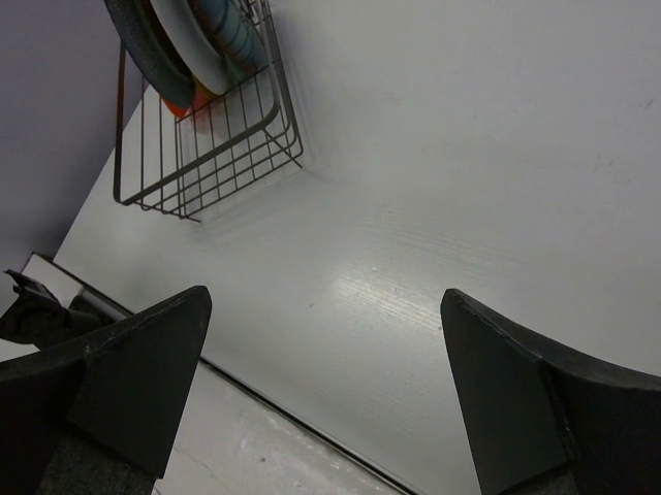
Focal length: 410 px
**Question:** Estimate the real-world distance between the point at column 178, row 37 and the point at column 468, row 274. A rough figure will do. Use a full sentence.
**Answer:** The point at column 178, row 37 and the point at column 468, row 274 sit about 45 centimetres from each other.

**Question:** What's the depth of the point at column 230, row 307 in this frame? A rough figure will do. Use a full sentence.
**Answer:** In camera coordinates, the point at column 230, row 307 has a depth of 51 centimetres.

**Question:** The point at column 178, row 37 is how far from the camera? A rough figure will do. Use a full sentence.
**Answer:** Looking through the camera, the point at column 178, row 37 is about 51 centimetres away.

**Question:** How far into the scene is the point at column 511, row 208, counting from the camera? A rough figure will do. Use a full sentence.
**Answer:** The point at column 511, row 208 lies at roughly 39 centimetres from the camera.

**Question:** Distance between the point at column 576, row 74 and the point at column 136, row 205 please
A rough figure will do. Use a full sentence.
**Answer:** The segment joining the point at column 576, row 74 and the point at column 136, row 205 has a length of 64 centimetres.

**Question:** between the point at column 111, row 480 and the point at column 468, row 274 which is further from camera
Use a full sentence.
**Answer:** For the point at column 111, row 480 versus the point at column 468, row 274, the deeper object is the point at column 468, row 274.

**Question:** Which is farther away in this picture, the point at column 576, row 74 or the point at column 136, row 205? Use a full sentence.
**Answer:** Of the point at column 576, row 74 and the point at column 136, row 205, the one farther from the camera is the point at column 136, row 205.

